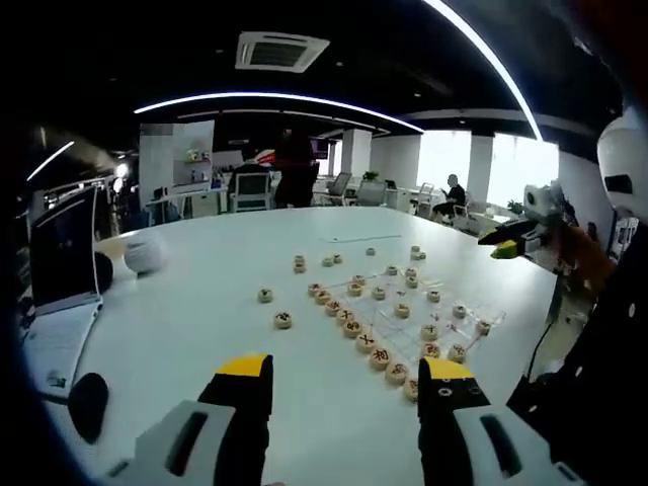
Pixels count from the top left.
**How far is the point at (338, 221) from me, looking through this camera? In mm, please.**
Roughly 890 mm from the viewpoint.

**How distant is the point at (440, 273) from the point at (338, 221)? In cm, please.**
Roughly 52.0 cm.

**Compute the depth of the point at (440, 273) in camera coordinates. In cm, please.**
It's roughly 48.1 cm from the lens.

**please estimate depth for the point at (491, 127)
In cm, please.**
Roughly 295.0 cm from the viewpoint.

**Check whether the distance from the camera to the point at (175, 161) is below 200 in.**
yes

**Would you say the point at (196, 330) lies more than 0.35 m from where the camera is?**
no

